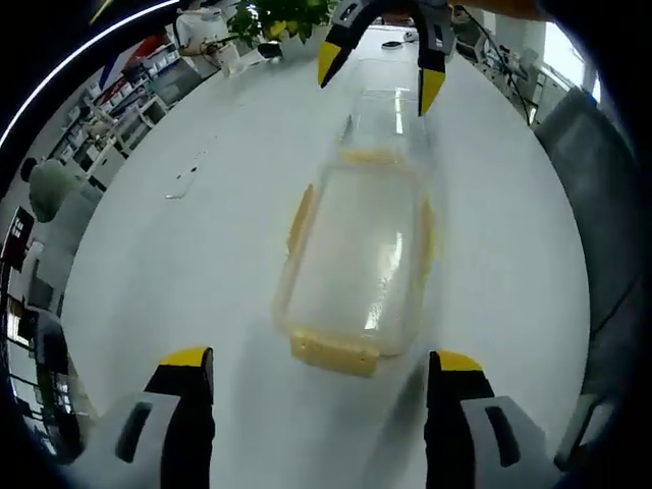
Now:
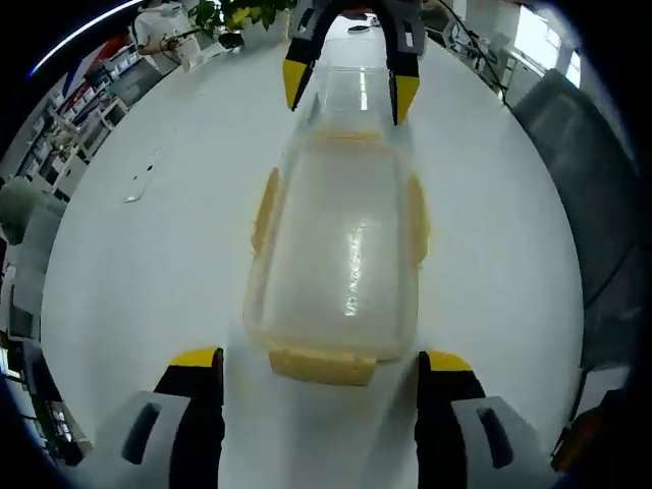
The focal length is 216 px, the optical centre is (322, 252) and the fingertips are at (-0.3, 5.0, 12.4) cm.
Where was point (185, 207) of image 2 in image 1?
[226, 209]
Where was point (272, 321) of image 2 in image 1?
[297, 312]
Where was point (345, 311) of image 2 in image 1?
[360, 309]
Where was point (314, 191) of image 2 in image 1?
[343, 206]
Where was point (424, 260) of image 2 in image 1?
[430, 272]
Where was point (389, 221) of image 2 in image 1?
[405, 237]
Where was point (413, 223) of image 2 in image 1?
[423, 241]
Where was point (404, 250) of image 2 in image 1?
[415, 262]
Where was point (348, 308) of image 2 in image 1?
[363, 307]
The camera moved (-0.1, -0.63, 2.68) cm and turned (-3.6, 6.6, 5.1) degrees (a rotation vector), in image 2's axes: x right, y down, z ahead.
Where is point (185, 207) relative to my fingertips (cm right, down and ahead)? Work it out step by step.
In image 1: (226, 209)
Lens distortion: too large to triangulate
Estimated depth ~ 18.5 cm
Right of the camera ~ -13.9 cm
Down from the camera ~ -4.6 cm
From the fingertips = (right, down, depth) - fingertips = (-13.9, -4.6, 18.5) - (-0.3, 5.0, 12.4) = (-13.6, -9.6, 6.1) cm
Between the fingers? no
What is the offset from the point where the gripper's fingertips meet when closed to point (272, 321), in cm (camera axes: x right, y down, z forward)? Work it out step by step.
In image 1: (297, 312)
Lens distortion: too large to triangulate
Estimated depth ~ 13.8 cm
Right of the camera ~ -3.4 cm
Down from the camera ~ 4.7 cm
From the fingertips = (right, down, depth) - fingertips = (-3.4, 4.7, 13.8) - (-0.3, 5.0, 12.4) = (-3.1, -0.3, 1.4) cm
Between the fingers? maybe
